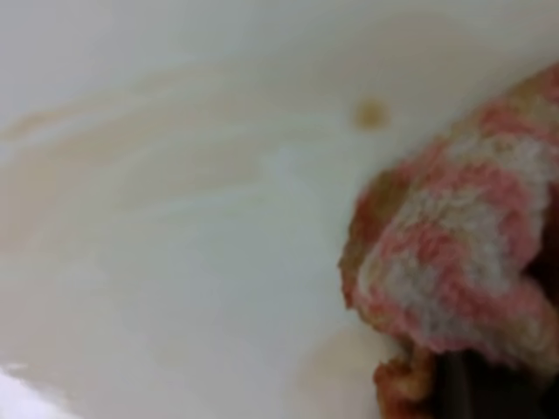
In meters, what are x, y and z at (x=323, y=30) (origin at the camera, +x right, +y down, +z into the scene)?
(0.016, -0.057, 0.157)

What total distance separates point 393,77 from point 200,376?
0.111 meters

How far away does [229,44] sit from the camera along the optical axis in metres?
0.161

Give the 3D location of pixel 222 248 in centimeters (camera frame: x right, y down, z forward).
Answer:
(-1.5, 0.7, 16.8)

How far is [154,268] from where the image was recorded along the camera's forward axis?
6.76 inches

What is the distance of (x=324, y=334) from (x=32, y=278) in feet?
0.321

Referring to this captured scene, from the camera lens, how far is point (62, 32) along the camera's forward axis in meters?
0.167

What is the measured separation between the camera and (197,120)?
0.540 feet

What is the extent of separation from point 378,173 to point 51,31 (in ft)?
0.363

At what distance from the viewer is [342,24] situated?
0.156m

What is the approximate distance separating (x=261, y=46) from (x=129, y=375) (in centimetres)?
11.4

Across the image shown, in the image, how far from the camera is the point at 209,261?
169mm

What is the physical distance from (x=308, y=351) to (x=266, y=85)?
0.274 feet

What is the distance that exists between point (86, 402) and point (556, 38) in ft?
0.600

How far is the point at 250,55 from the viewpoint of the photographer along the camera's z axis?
161 mm

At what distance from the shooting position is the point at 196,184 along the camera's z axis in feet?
0.547

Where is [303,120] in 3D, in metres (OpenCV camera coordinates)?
(0.010, -0.031, 0.161)

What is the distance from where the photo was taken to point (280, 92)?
0.161 meters
